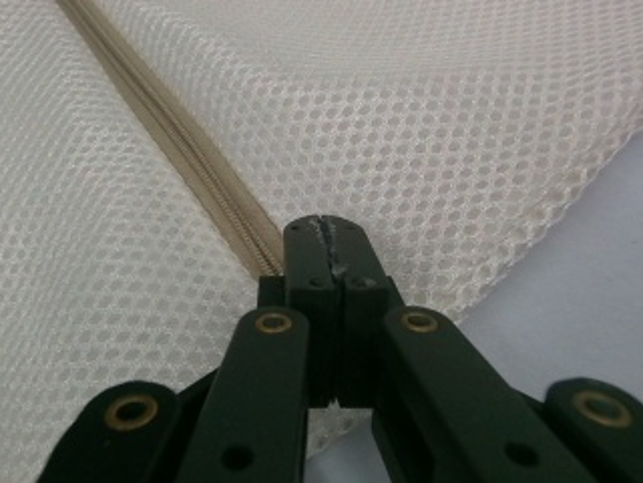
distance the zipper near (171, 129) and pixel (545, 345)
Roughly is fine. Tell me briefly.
About 11 centimetres apart.
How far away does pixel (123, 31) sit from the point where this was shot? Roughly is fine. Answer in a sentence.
The depth is 14 centimetres.
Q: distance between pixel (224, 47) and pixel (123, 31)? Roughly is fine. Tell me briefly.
About 5 centimetres apart.
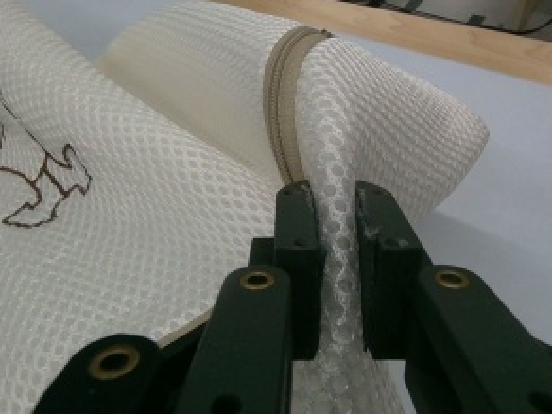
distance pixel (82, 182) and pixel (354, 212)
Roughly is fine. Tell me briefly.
About 13 centimetres apart.
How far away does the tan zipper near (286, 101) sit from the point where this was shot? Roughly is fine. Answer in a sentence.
The depth is 14 centimetres.
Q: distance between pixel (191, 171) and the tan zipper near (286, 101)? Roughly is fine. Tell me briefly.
About 4 centimetres apart.
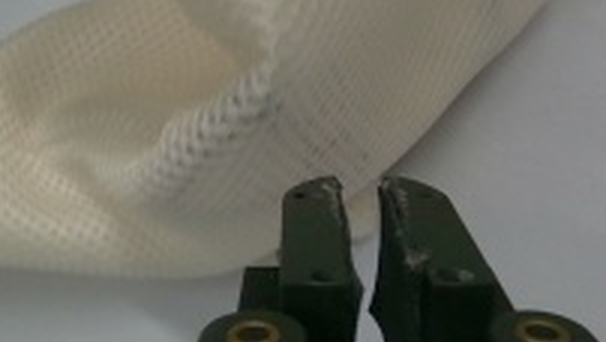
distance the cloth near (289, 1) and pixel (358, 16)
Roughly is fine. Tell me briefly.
About 2 centimetres apart.
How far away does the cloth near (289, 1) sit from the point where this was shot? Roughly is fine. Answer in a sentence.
The depth is 16 centimetres.
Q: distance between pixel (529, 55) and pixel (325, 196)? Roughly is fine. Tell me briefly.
About 18 centimetres apart.
